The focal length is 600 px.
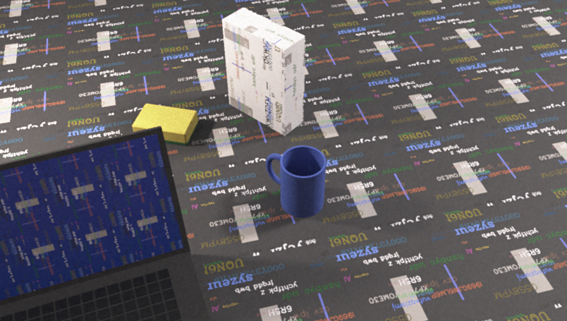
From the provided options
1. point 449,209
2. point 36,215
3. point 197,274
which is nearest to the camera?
point 36,215

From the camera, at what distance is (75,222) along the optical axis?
86.8 centimetres

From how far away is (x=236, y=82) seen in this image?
116.4 cm

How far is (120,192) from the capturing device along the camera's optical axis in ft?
2.87

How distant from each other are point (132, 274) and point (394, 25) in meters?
0.88

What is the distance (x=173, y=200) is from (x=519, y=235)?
22.14 inches

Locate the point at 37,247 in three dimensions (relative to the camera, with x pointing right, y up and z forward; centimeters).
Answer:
(-35.6, -12.6, 86.2)

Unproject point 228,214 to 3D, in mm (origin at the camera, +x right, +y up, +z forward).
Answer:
(-94, -92, 1013)

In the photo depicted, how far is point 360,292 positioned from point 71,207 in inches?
17.44

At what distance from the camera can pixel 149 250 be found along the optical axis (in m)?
0.92

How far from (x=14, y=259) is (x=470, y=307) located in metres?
0.67

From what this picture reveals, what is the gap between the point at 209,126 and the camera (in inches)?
46.23

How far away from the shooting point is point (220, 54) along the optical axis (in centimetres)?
134.9

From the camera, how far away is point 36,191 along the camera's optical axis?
2.737 ft

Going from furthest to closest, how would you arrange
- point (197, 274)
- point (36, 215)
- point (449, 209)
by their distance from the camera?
1. point (449, 209)
2. point (197, 274)
3. point (36, 215)

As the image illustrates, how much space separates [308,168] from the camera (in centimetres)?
102.2

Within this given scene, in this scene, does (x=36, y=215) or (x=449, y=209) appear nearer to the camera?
(x=36, y=215)

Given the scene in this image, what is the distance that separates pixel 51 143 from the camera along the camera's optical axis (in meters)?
1.14

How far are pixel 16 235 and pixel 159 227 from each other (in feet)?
0.66

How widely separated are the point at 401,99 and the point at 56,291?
2.455 ft

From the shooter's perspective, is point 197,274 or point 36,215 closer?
point 36,215

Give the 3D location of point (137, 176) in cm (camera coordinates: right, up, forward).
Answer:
(-21.3, -2.4, 87.4)
